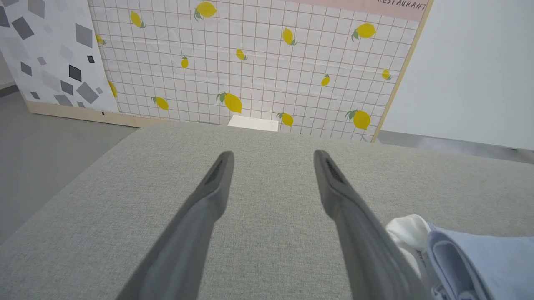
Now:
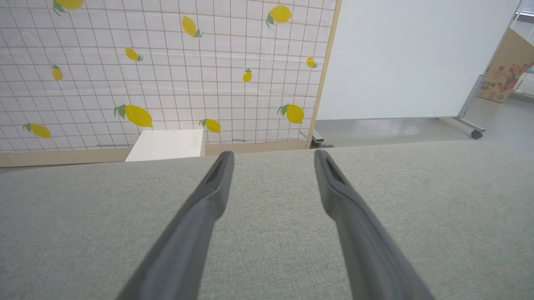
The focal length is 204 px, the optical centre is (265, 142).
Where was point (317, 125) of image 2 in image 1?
[381, 135]
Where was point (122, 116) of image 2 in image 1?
[221, 101]
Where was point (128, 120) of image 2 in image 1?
[224, 105]
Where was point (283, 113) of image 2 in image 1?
[351, 117]
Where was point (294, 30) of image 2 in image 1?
[375, 45]
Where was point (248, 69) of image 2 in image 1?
[327, 75]
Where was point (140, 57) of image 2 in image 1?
[245, 57]
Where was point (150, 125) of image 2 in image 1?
[239, 111]
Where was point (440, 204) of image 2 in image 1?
[487, 194]
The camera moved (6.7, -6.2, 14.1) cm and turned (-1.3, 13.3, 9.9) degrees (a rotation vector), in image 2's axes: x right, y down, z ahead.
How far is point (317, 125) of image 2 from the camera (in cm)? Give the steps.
Same point in image 1: (381, 135)
Lens distortion: small
Corrected for the turn = (381, 135) rotated by (1.3, -13.3, -9.9) degrees = (322, 117)
Parallax in y = 117 − 125 = -8 px, too small to triangulate
Depth by eye ≈ 115.2 cm
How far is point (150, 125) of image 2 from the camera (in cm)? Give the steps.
Same point in image 1: (239, 111)
Lens distortion: small
Corrected for the turn = (239, 111) rotated by (1.3, -13.3, -9.9) degrees = (183, 114)
Parallax in x = 183 − 150 = 33 px
Pixels from centre = 183 − 265 = -82 px
Depth = (focal length × move right − pixels from centre × move ahead) ÷ parallax = (204 × 6.7 − (-82) × 14.1) ÷ 33 = (1366.8 − (-1156.2)) ÷ 33 = 2523 ÷ 33 = 76.5 cm
